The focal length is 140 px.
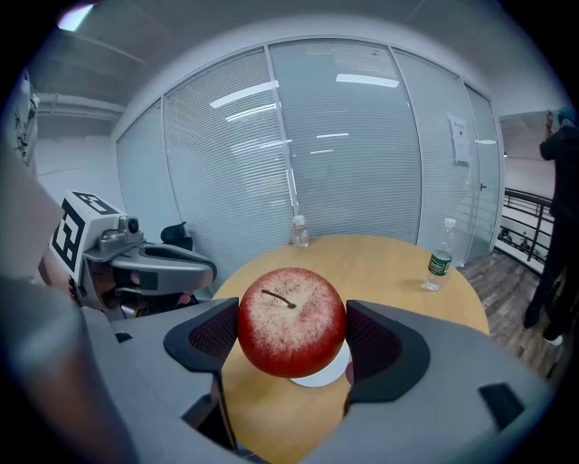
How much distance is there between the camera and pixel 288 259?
684mm

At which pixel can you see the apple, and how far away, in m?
[292,328], 0.060 m

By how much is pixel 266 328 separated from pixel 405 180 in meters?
1.25

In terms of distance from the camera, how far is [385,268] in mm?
461

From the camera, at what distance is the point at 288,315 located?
0.07 metres

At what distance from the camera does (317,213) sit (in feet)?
3.15

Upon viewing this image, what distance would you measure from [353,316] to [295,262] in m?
0.58

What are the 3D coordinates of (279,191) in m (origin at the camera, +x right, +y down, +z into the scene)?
(-0.081, -0.277, 0.928)

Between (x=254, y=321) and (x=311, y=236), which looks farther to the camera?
(x=311, y=236)

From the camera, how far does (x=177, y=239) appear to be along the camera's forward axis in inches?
36.79

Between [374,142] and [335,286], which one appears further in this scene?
[374,142]

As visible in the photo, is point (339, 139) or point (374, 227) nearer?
point (339, 139)

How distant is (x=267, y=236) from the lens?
103.6 cm

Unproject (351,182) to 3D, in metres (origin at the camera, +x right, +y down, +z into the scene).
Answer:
(0.420, -0.338, 0.871)

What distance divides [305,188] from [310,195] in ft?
0.20

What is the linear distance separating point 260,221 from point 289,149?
1.812 ft

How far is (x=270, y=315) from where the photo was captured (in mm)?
65

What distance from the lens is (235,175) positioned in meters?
0.91
